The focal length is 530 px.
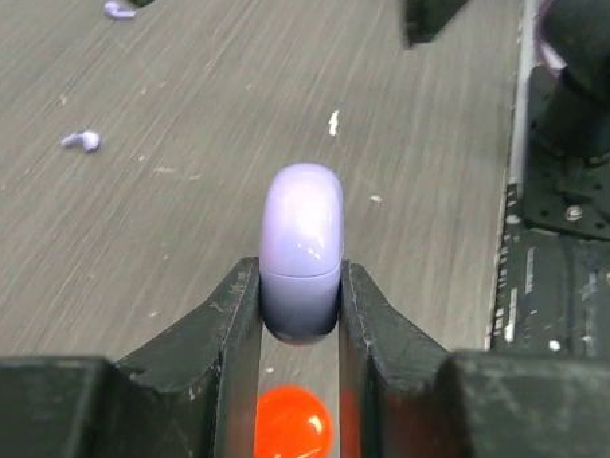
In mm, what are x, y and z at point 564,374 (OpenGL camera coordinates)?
(17, -9, -34)

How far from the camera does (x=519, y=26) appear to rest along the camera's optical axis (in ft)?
1.85

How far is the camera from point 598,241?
38.7cm

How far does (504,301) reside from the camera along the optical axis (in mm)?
358

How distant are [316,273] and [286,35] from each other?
0.47 meters

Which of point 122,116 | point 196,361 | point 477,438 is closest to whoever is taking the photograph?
point 477,438

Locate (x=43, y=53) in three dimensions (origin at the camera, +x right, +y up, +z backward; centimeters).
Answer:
(-26.0, 17.5, -51.3)

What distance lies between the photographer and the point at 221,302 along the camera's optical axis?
109mm

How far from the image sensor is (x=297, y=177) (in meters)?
0.13

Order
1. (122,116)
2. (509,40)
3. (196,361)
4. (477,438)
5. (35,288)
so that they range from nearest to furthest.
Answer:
(477,438) → (196,361) → (35,288) → (122,116) → (509,40)

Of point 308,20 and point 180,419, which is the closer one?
point 180,419

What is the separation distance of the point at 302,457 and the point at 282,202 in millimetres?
198

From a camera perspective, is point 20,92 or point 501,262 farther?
point 20,92

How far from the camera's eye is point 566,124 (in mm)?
405

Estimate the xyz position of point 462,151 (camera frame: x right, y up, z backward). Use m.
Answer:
(0.134, 0.066, -0.444)

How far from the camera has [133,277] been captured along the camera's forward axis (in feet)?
1.19

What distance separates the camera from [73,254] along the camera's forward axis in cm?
37.3

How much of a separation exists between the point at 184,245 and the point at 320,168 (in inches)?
10.34

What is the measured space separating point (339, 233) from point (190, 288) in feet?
0.82

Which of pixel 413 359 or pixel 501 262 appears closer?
pixel 413 359

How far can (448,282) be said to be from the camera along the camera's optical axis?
1.203ft

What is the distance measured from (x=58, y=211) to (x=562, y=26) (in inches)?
15.22

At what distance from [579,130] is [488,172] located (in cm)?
7.4
